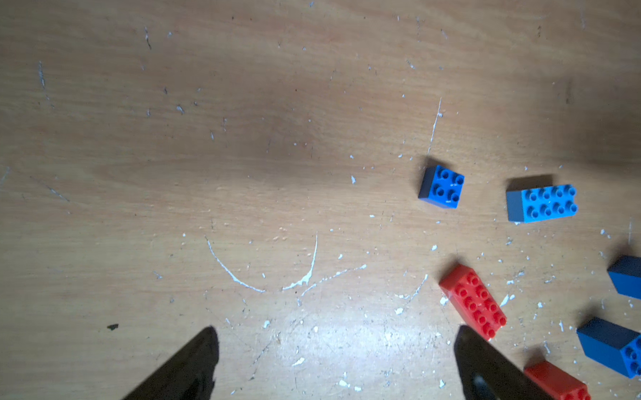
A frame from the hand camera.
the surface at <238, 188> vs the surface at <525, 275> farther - The surface at <525, 275>
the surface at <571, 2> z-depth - 11.0 inches
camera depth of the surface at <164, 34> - 8.5 inches
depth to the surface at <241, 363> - 8.7 inches
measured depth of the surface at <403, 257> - 9.6 inches
